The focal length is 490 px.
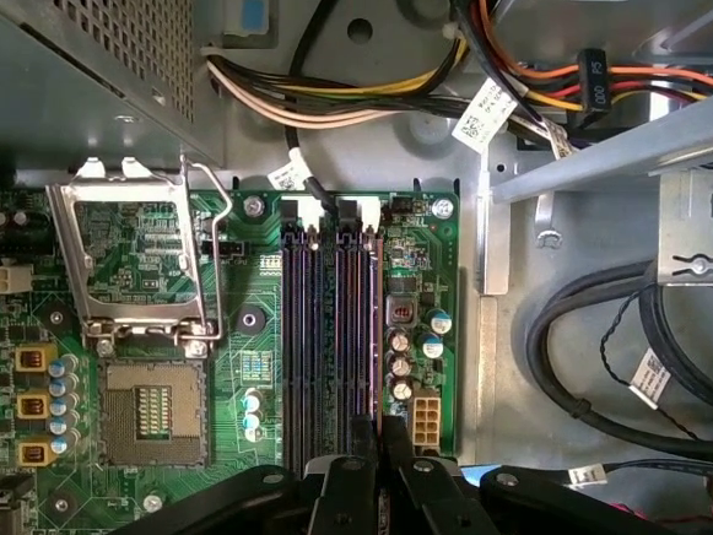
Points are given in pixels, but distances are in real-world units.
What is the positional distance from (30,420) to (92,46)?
157 millimetres

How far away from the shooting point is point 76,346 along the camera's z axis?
18.3 cm

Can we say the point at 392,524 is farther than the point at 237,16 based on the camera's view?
No

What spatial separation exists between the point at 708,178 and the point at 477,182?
7.5cm

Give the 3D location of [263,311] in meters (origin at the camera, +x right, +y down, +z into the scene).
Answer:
(-0.036, 0.017, 0.185)

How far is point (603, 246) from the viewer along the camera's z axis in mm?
202

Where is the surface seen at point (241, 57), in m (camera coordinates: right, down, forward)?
(-0.046, -0.083, 0.192)

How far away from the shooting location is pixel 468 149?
197mm

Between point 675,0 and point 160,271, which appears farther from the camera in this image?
point 160,271

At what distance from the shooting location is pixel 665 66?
175 mm

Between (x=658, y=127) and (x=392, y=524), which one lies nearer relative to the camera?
(x=658, y=127)

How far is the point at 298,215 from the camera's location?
6.71 inches

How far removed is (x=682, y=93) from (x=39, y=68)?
0.644 feet

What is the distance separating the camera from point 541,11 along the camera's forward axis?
14.1 centimetres

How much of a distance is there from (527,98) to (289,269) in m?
0.100

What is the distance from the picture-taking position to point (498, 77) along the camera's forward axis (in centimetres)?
14.6

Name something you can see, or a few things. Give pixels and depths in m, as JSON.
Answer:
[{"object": "green motherboard", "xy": [423, 243], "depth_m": 0.187}]

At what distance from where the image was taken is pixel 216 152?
0.179 metres
